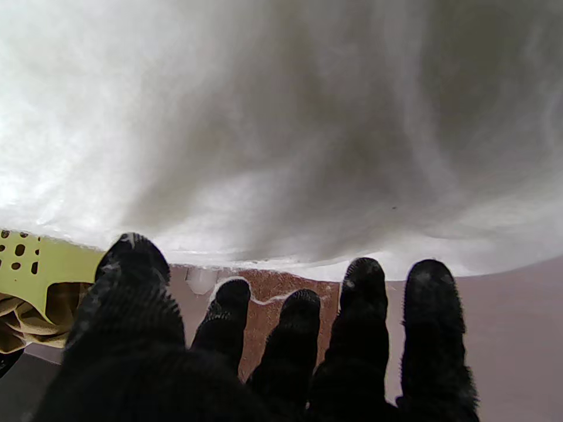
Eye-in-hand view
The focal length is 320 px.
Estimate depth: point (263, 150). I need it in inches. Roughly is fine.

Approximately 3 in.

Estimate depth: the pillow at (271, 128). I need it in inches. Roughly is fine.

Approximately 3 in.

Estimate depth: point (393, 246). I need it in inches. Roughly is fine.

Approximately 6 in.

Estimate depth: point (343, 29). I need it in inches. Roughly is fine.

Approximately 2 in.

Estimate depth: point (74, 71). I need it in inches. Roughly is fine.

Approximately 2 in.

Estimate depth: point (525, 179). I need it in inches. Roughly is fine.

Approximately 4 in.

